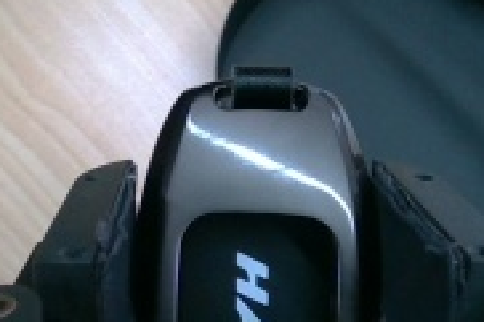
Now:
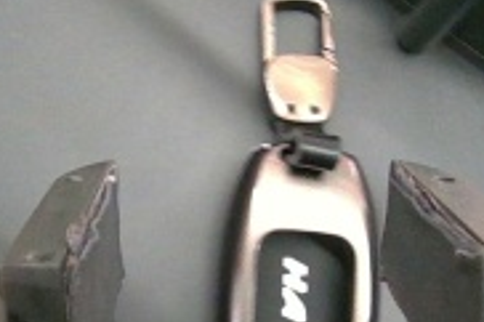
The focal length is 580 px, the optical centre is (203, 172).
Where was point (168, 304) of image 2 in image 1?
hidden
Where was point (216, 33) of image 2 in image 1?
[461, 93]
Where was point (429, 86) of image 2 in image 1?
out of view
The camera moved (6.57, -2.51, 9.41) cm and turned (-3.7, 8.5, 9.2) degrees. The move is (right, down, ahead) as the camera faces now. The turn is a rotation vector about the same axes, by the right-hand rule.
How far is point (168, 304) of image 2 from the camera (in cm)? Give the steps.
Match in image 1: hidden, so can't triangulate
Depth by eye ≈ 16.1 cm
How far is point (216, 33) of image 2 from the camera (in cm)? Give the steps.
Match in image 1: (461, 93)
Lens distortion: small
With the camera's turn undone = (461, 93) rotated by (3.7, -8.5, -9.2) degrees = (349, 27)
Parallax in x = 349 − 216 = 133 px
Pixels from centre = 349 − 203 = 146 px
Depth = (focal length × move right − pixels from centre × move ahead) ÷ parallax = (580 × 6.57 − 146 × 9.41) ÷ 133 = (3810.6 − 1373.86) ÷ 133 = 2436.74 ÷ 133 = 18.3 cm
